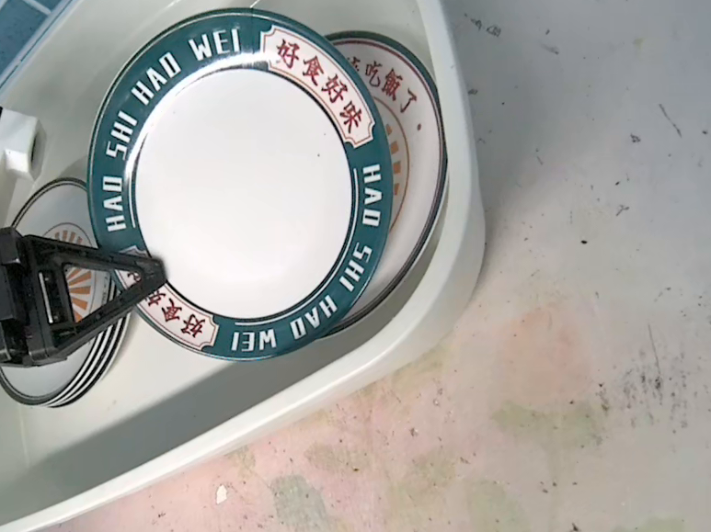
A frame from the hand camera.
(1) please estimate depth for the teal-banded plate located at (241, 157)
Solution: 35.2 cm
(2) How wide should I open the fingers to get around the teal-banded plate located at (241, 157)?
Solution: 16.2 cm
